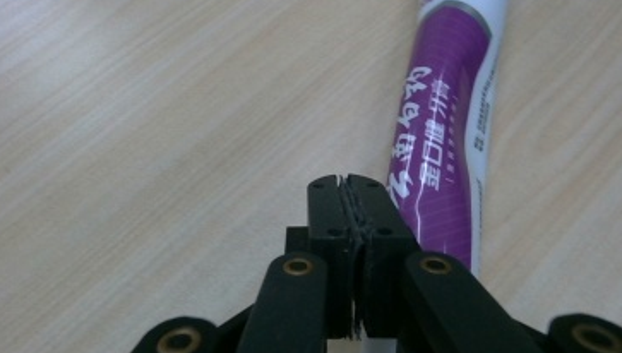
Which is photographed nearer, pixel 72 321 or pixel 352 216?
pixel 352 216

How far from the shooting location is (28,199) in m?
0.177

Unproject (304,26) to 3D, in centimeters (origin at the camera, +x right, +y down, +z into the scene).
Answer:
(-0.4, -8.5, 21.1)

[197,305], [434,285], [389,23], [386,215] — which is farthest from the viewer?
[389,23]

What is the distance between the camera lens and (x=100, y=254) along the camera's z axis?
0.164 m

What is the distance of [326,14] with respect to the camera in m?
0.213

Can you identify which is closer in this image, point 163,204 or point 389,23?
point 163,204

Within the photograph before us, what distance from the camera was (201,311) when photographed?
0.497 feet

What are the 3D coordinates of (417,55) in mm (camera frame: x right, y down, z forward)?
(51, -58, 179)

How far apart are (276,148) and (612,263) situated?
15.7cm

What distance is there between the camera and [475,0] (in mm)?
182

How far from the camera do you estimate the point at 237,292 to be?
0.154 metres

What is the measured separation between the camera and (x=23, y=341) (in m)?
0.151

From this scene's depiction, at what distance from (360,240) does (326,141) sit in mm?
103

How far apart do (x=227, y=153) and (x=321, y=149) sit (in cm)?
4.6

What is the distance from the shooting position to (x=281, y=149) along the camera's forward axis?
18.0 centimetres

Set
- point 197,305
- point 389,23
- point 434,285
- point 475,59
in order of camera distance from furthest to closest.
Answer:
point 389,23 → point 475,59 → point 197,305 → point 434,285

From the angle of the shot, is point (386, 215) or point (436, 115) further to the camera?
point (436, 115)

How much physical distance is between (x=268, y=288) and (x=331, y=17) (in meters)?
0.184

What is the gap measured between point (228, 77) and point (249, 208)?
7.5 centimetres

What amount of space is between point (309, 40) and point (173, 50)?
0.250ft

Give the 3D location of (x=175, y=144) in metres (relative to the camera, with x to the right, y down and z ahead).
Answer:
(-0.067, -0.016, 0.184)

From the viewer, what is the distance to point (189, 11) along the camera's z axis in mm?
221
